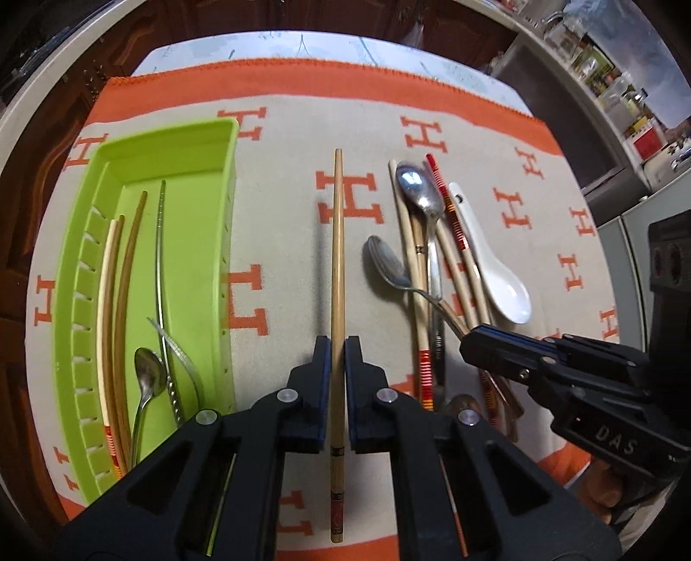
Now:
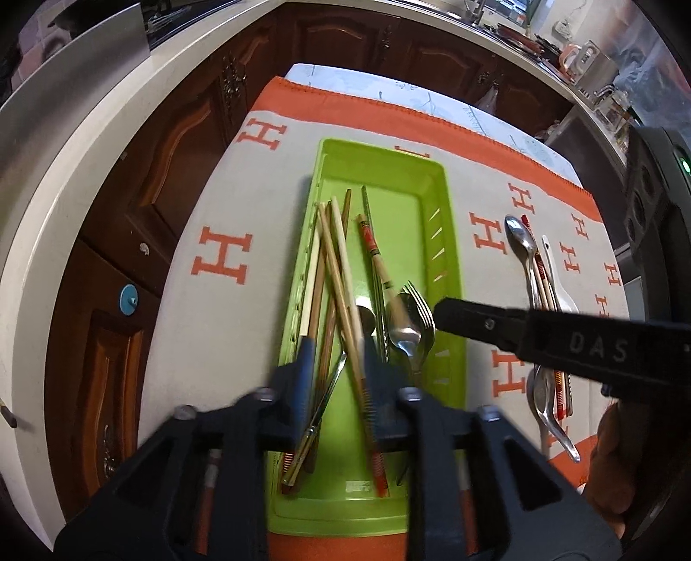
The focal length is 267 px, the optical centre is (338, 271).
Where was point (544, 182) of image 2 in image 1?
[469, 110]
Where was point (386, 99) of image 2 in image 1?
[234, 57]
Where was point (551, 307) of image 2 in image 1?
[476, 292]
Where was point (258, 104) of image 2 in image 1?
[89, 118]
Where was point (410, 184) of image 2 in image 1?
[215, 158]
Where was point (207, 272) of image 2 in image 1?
[42, 321]
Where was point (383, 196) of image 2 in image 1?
[185, 185]
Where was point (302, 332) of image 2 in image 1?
[100, 378]
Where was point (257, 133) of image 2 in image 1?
[79, 155]
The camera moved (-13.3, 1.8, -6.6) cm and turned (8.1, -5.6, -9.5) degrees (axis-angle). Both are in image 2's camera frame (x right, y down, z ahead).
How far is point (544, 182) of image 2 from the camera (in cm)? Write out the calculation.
In image 1: (469, 110)
Lens distortion: too large to triangulate
Depth ≈ 33.8 cm
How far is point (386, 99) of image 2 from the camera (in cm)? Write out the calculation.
In image 1: (234, 57)
Lens distortion: too large to triangulate
Depth ≈ 34.7 cm
